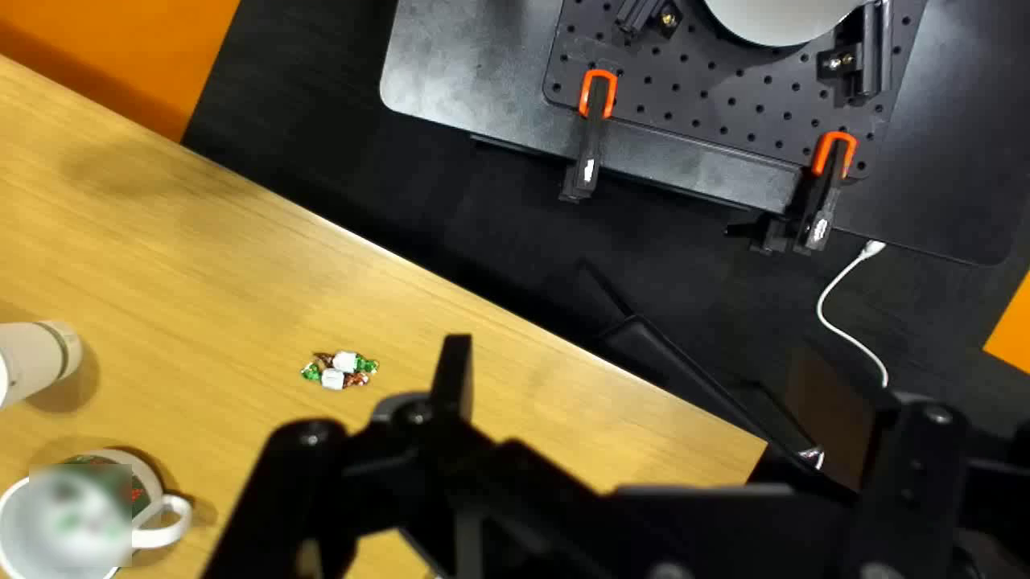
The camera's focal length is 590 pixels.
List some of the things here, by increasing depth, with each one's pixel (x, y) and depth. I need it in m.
- white cup: [34, 356]; 0.538 m
- black orange clamp: [597, 97]; 0.543 m
- black perforated board: [697, 83]; 0.554 m
- black orange clamp: [805, 226]; 0.562 m
- white mug: [78, 518]; 0.598 m

